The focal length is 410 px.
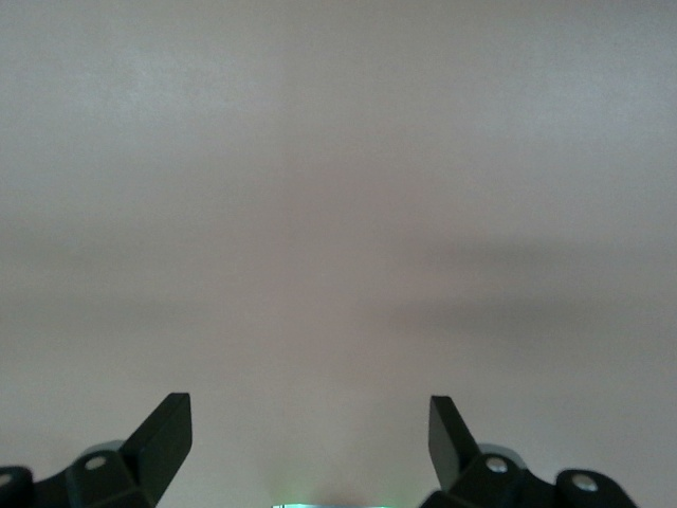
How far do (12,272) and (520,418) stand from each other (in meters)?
0.73

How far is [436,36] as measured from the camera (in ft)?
1.54

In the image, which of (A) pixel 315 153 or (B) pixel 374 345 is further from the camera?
(B) pixel 374 345

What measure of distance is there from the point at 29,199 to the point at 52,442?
1.188ft

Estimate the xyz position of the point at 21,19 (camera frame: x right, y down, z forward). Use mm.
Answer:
(-362, -268, 462)

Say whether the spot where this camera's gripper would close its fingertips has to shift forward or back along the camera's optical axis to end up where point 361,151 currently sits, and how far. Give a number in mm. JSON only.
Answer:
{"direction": "forward", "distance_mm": 337}

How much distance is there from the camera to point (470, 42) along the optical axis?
0.47 m

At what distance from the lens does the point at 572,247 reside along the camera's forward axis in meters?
0.53

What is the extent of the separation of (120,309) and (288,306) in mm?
229

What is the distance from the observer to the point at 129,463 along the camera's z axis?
0.11 metres

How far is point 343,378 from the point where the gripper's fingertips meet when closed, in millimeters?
429

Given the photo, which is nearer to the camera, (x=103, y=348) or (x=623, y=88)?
(x=623, y=88)

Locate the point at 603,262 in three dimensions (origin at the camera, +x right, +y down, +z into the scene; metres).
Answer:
(0.346, 0.010, 0.536)

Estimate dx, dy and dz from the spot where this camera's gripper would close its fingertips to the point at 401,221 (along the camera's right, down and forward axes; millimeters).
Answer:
(87, -103, 359)

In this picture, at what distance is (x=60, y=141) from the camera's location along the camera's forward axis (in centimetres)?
49.6

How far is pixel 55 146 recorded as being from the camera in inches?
19.60

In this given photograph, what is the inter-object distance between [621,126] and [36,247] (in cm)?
75.4

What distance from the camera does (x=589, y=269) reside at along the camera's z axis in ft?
1.76

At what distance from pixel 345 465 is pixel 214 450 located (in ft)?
0.65

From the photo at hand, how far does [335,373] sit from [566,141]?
42.4 centimetres

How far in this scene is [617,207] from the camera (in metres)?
0.52

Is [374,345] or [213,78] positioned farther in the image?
[374,345]

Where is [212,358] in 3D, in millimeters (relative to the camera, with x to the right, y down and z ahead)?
(-180, 143, 569)

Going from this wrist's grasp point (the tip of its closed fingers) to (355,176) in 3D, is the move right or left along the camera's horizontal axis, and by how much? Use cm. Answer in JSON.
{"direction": "right", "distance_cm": 2.9}

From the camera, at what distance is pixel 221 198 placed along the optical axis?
0.52 m
